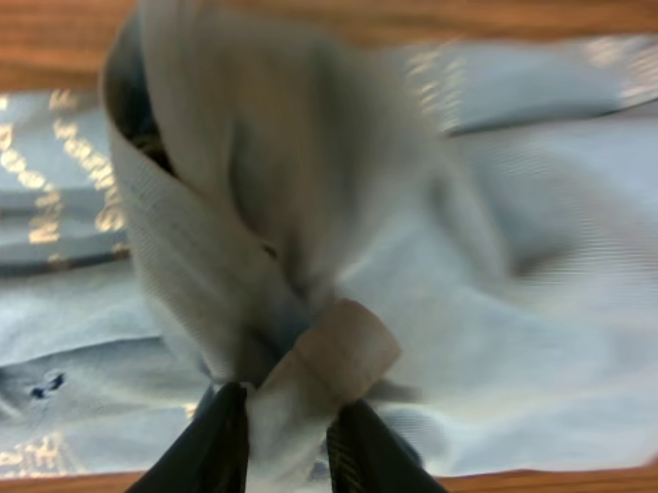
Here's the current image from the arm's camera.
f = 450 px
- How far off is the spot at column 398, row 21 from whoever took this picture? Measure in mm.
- About 125 mm.
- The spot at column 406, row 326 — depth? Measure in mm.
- About 155 mm.
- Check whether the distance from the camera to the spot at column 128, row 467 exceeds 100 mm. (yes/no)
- Yes.
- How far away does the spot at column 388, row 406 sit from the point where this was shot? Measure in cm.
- About 16.9 cm.
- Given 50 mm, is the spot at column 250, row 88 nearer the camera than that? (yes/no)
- No.
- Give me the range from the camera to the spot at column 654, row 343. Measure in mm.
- About 174 mm.
